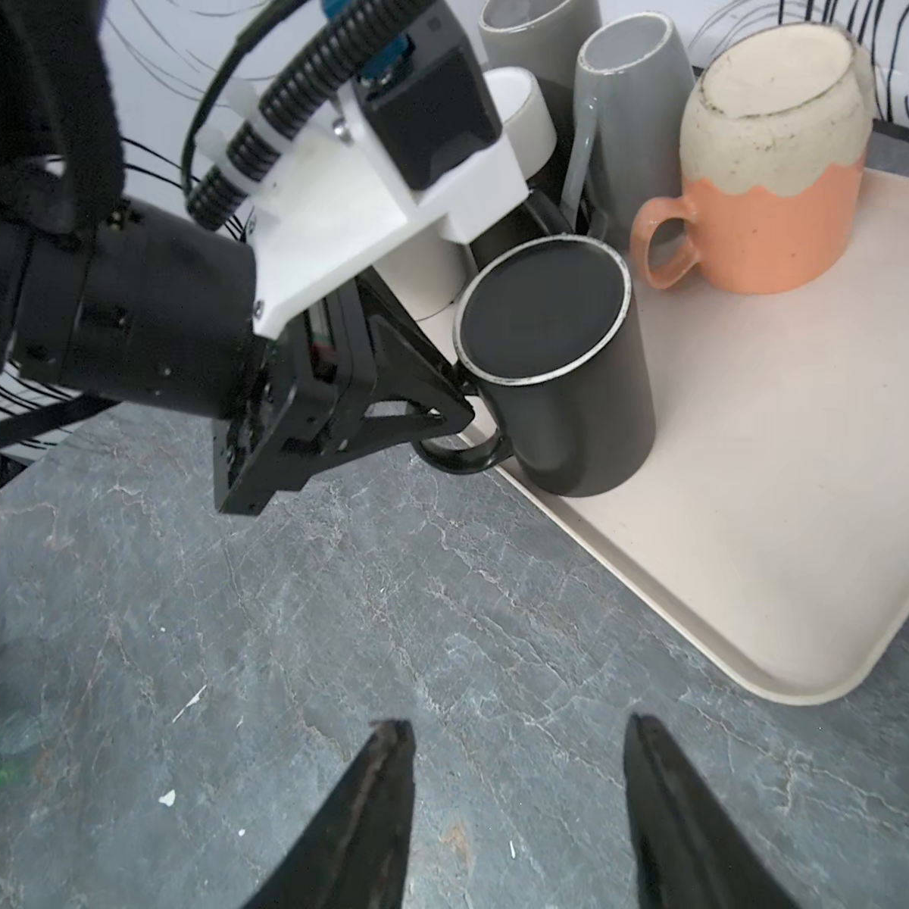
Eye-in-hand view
To tap the mug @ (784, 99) on the edge nearest to the gripper, which edge should the gripper aim for, right or left as seen by the camera?
=> Left.
Moving the mug away from the photo's centre by pulling: which side is the puller on, right or left?
=> Right.
